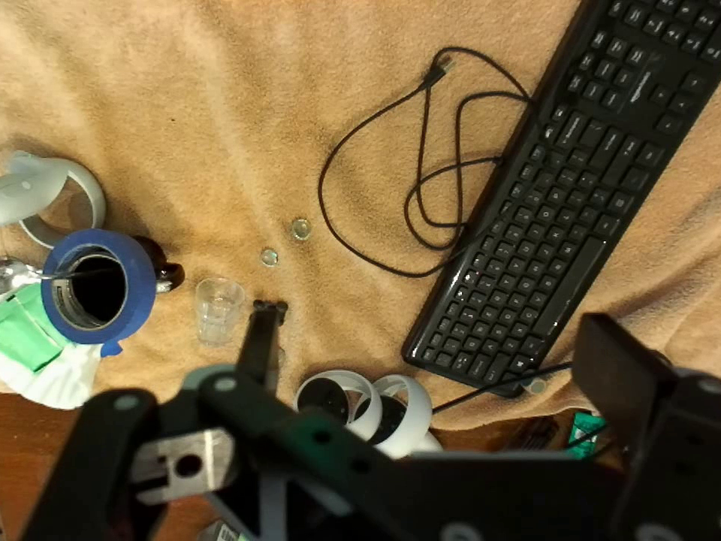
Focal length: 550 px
The surface at (534, 458) sits 0.099 meters from the camera.
The distance between the lens and the surface at (467, 34) is 0.502 meters.
The vector from the surface at (503, 299) to the surface at (467, 34) has a length of 0.254 meters.
Along the camera's viewing axis, the surface at (375, 92) is 0.519 meters out.
